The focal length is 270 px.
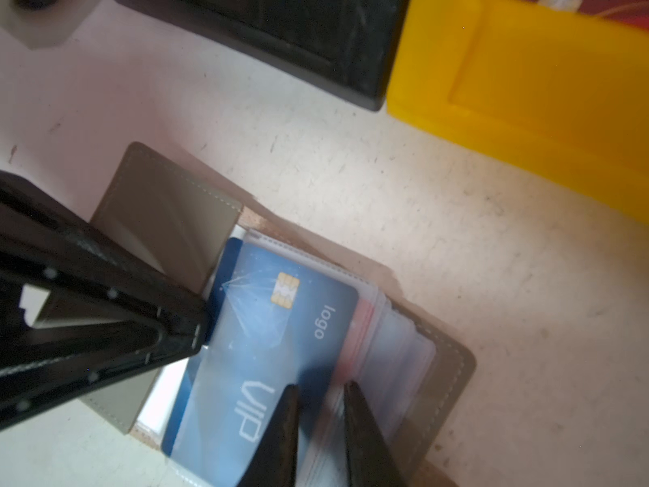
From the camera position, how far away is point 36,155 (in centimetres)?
15.1

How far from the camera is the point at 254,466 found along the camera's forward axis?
6.1 cm

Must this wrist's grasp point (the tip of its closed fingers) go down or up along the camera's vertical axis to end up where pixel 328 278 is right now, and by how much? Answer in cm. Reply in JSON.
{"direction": "up", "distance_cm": 3.8}

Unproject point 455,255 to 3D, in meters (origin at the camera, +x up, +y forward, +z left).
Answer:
(-0.004, 0.099, -0.048)

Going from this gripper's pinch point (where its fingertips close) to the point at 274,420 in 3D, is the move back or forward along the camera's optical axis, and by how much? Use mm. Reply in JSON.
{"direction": "back", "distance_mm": 21}

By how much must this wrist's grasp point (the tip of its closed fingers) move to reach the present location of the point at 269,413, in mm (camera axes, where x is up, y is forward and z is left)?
(-11, 9, 20)

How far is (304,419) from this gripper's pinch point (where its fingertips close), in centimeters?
1.5

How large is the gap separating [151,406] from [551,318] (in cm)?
16.4

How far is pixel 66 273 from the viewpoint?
79mm

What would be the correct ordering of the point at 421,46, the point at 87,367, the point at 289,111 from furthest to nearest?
the point at 289,111
the point at 87,367
the point at 421,46

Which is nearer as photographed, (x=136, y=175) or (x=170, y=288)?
(x=170, y=288)

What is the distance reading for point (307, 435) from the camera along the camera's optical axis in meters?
0.101

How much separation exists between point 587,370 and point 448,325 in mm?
44

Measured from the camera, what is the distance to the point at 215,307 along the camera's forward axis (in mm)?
109

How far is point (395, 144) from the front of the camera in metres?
0.105

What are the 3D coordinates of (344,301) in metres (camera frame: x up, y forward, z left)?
(-0.020, 0.099, -0.007)

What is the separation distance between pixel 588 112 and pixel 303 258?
0.278ft

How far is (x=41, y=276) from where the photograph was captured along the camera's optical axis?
0.074 m

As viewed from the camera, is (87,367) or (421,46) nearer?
(421,46)

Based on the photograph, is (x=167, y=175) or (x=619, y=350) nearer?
(x=619, y=350)

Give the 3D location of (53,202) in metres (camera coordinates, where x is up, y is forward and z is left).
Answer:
(0.014, 0.096, 0.096)

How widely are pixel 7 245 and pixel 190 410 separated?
8.0 centimetres

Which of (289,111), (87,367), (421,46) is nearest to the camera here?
(421,46)

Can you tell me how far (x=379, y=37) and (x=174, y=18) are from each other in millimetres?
81

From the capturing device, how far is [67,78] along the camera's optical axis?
0.485 feet

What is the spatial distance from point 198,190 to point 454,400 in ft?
0.433

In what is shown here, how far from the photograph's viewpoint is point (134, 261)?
10.0 centimetres
